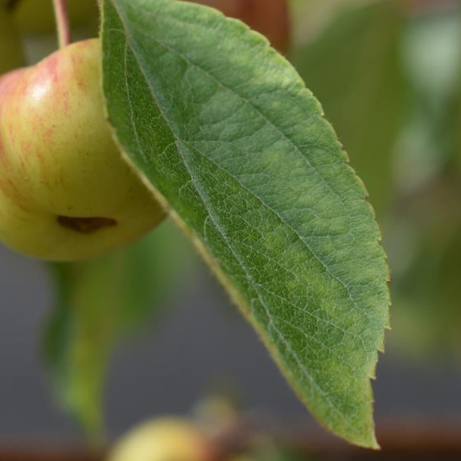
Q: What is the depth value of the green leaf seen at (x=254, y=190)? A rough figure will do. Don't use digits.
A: twenty-four centimetres
